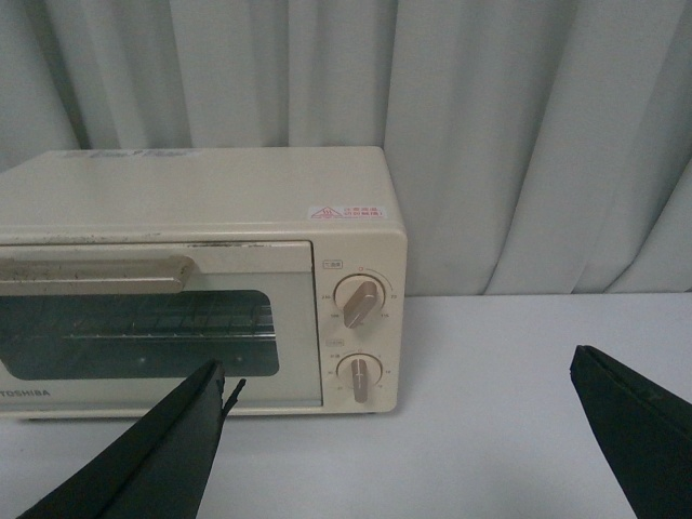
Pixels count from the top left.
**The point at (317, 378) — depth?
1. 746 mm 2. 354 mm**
2

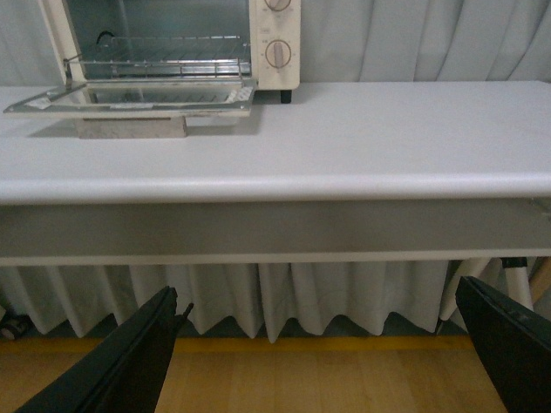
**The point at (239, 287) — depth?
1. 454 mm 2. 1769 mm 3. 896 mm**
3

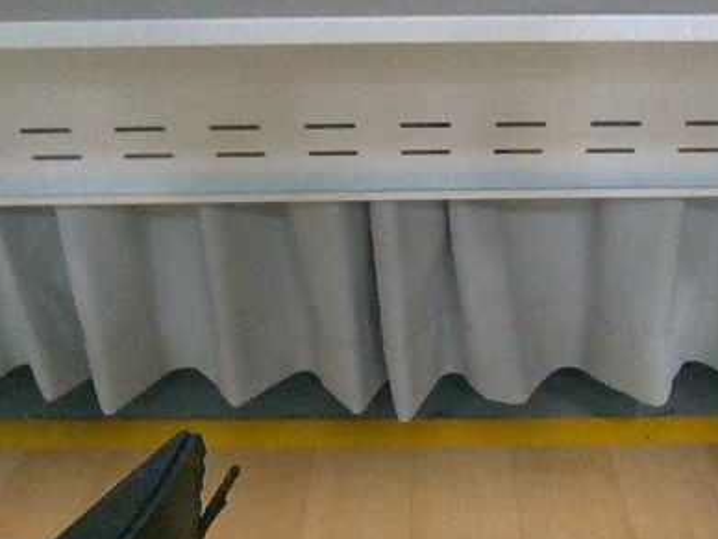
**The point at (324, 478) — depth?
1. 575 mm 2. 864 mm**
2

